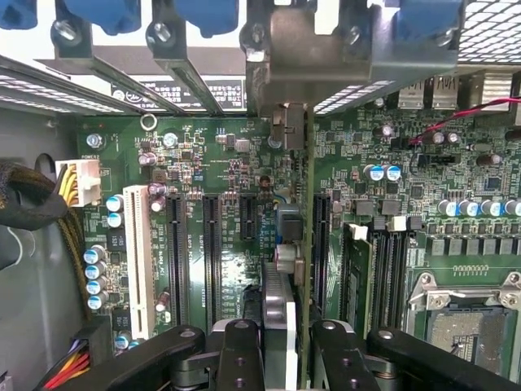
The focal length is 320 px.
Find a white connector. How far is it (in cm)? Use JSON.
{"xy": [87, 167], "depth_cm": 16.3}
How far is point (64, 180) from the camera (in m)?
0.150
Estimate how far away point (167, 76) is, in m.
0.174
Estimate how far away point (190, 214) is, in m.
0.182
